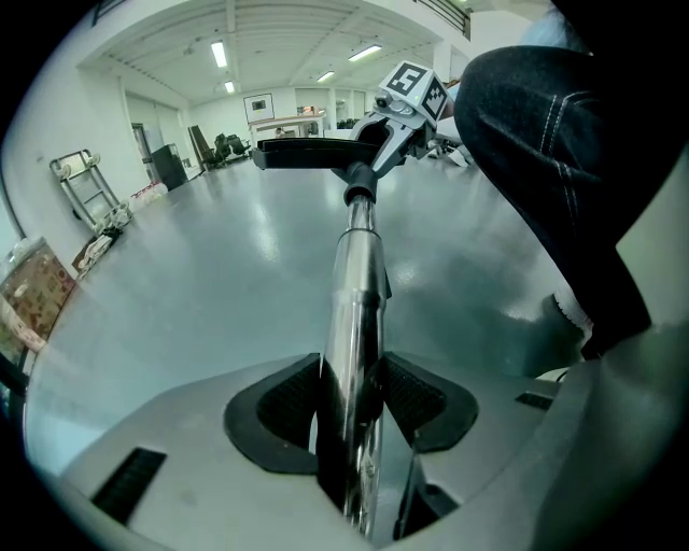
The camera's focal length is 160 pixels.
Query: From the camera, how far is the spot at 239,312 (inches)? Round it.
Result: approximately 8in
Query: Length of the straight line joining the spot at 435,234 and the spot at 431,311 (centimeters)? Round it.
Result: approximately 21cm
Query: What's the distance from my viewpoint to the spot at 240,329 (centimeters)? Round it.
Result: approximately 19cm
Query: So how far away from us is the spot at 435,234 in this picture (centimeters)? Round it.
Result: approximately 34cm
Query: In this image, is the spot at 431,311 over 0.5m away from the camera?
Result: no
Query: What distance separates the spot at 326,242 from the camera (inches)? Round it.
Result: approximately 13in
